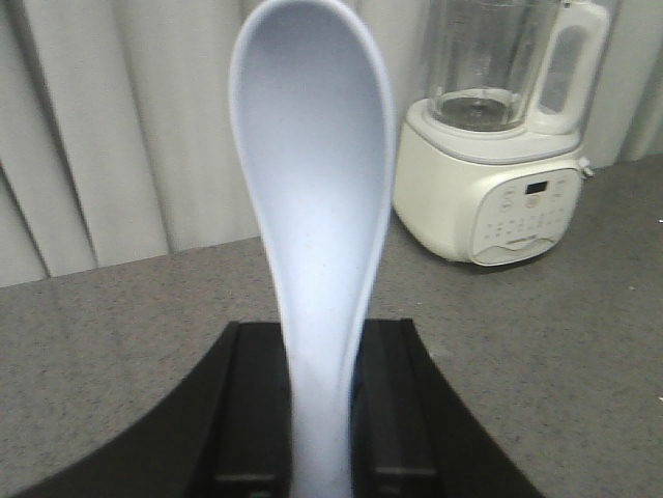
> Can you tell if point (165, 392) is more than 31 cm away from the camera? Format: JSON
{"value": true}
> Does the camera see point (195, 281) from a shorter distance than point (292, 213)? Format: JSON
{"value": false}
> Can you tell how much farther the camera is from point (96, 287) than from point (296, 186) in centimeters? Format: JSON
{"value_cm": 54.1}
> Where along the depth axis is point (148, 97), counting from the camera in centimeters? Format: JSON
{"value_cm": 60.9}
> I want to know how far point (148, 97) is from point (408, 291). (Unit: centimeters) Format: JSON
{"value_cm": 39.6}
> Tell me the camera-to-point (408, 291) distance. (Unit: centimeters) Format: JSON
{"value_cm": 65.0}
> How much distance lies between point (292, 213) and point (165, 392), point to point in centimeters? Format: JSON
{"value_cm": 45.9}
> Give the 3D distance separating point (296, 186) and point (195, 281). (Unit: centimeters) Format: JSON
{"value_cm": 58.0}
